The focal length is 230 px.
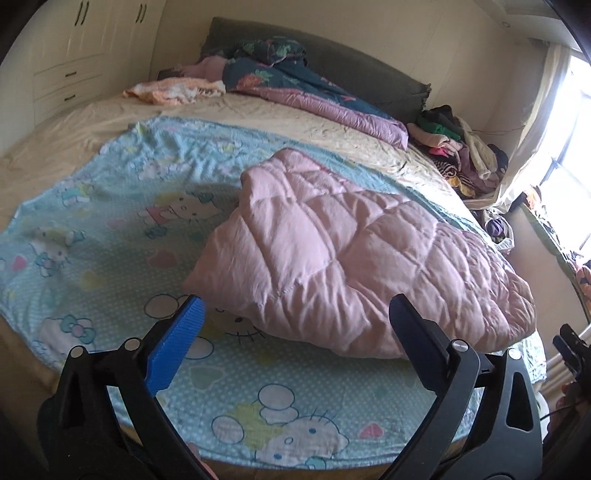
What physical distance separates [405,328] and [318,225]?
0.138 meters

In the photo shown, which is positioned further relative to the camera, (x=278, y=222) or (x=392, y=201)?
(x=392, y=201)

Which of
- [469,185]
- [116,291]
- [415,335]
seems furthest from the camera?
[469,185]

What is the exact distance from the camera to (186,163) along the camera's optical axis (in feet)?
1.347

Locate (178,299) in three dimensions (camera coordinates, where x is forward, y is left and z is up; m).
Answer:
(0.201, 0.118, -0.065)

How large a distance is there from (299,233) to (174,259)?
157mm

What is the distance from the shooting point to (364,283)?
0.184m

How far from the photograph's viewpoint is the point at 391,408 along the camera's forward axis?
0.178 meters

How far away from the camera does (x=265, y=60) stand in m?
1.118

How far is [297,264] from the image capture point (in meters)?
0.160

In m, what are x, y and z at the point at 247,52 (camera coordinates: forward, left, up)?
(1.122, 0.318, 1.212)

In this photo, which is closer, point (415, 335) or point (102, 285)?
point (415, 335)

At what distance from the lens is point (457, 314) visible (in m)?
0.185

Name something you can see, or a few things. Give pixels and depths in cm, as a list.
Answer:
- light blue cartoon-print sheet (111, 222): 23.7 cm
- pink quilted garment (355, 259): 20.2 cm
- orange-white cloth (174, 91): 72.8 cm

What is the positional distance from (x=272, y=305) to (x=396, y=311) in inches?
3.19

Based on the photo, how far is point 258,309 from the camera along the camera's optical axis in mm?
144

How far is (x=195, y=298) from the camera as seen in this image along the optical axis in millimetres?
100

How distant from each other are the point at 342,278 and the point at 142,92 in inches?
42.84
